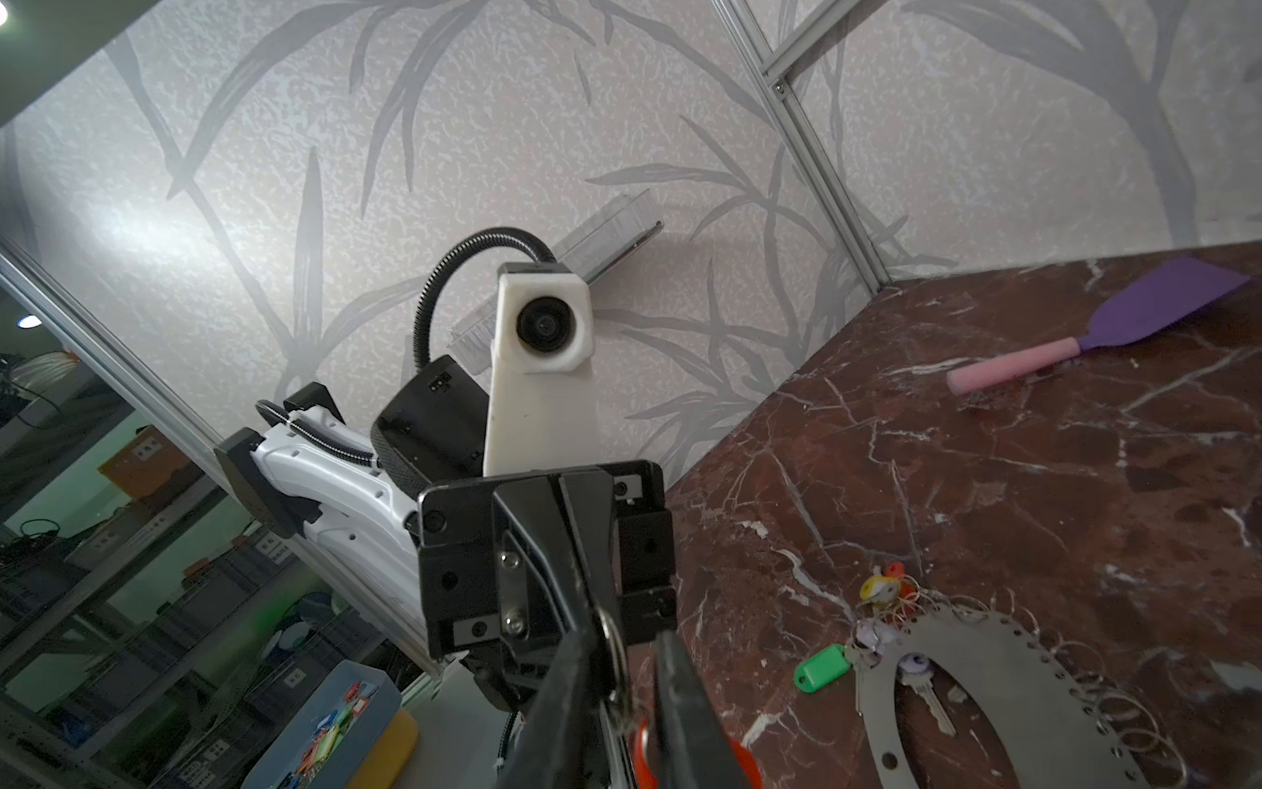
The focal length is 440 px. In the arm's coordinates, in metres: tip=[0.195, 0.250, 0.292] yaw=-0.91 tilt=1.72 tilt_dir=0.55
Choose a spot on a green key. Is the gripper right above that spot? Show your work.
Green key: at (825, 667)
Going straight down, the gripper lands: below the picture
Offset right in the picture ~ 0.009 m
Offset up in the picture ~ 0.204 m
Picture right, in the arm's axes = (cos(yaw), sin(yaw)) = (cos(-0.91), sin(-0.91)) = (0.614, -0.790)
Picture up, in the arm's axes = (-sin(yaw), cos(yaw)) = (0.790, 0.614)
Move = offset right * picture right + offset up * picture up = 0.009 * (0.614, -0.790) + 0.204 * (0.790, 0.614) = (0.167, 0.118) m
Goal = tip + move = (0.195, 0.250) + (0.167, 0.118) = (0.362, 0.368) m
Length of the move = sqrt(0.167**2 + 0.118**2) = 0.204 m
Lined up (within 0.02 m)? 0.204 >= 0.02, so no
